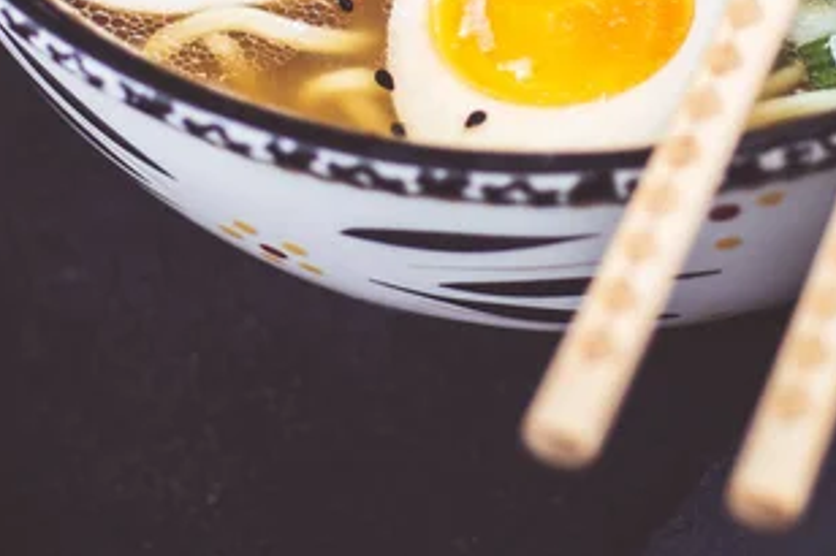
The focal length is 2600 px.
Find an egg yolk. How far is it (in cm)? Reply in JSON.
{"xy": [560, 6], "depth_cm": 32.8}
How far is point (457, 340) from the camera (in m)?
0.34
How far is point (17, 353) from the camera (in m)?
0.34
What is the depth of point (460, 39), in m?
0.33
